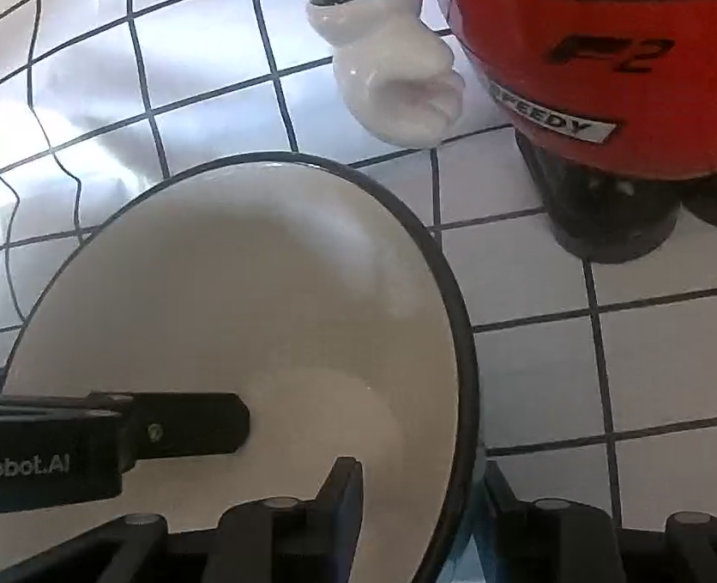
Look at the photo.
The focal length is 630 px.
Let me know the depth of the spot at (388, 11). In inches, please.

4.3 inches.

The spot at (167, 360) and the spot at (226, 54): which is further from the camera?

The spot at (226, 54).

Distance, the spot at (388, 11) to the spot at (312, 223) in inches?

2.2 inches.

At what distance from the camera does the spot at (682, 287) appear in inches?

6.8 inches.

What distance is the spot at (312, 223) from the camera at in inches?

5.9 inches.

